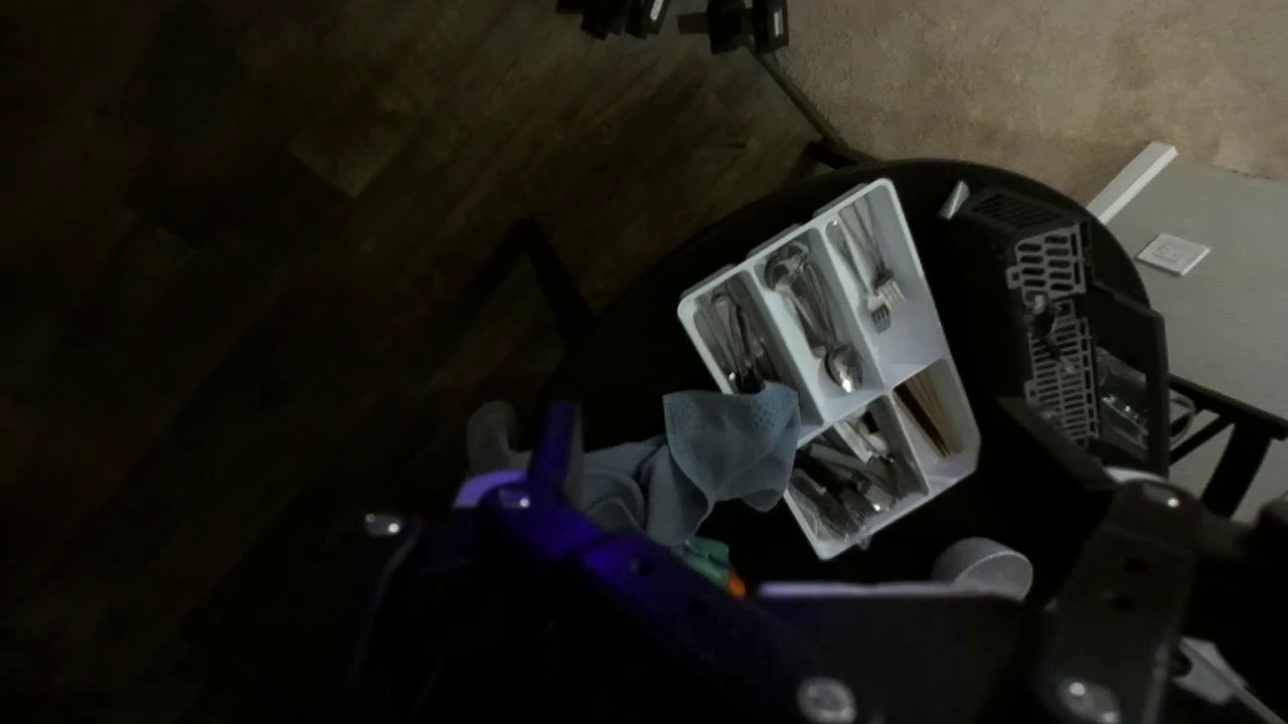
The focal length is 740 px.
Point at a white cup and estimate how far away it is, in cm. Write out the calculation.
Position in the image: (984, 568)
Edges: (936, 558), (1034, 574)
Size in pixels = √((1034 − 936)² + (574 − 558)²) = 99 px
Actual size ≈ 17.4 cm
Distance from the camera = focal length × actual size ÷ size in pixels = 740 × 17.4 ÷ 99 = 130.1 cm
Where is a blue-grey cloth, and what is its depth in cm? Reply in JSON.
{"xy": [729, 443], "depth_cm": 88.8}
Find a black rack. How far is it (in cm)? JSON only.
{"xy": [1057, 321], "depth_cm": 85.2}
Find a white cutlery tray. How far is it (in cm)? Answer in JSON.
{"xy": [884, 373], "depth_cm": 90.2}
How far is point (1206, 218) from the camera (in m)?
1.461
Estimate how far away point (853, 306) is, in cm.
83.4
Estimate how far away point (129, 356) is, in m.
1.255
